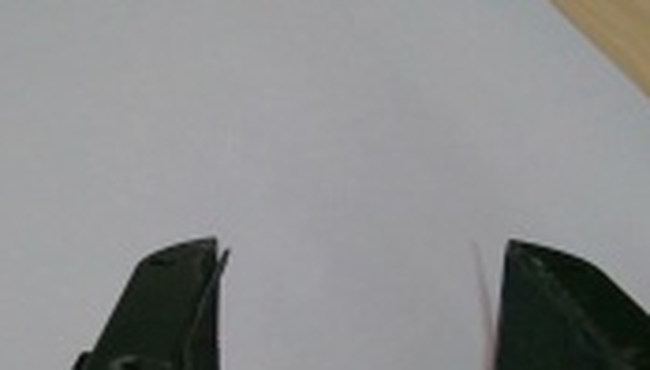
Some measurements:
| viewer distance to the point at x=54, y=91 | 17.5 in |
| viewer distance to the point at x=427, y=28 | 18.7 in |
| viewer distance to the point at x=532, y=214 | 16.1 in |
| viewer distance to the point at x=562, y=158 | 16.9 in |
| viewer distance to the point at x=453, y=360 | 14.5 in |
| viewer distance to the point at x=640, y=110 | 17.6 in |
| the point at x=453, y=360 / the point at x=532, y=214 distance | 3.5 in |
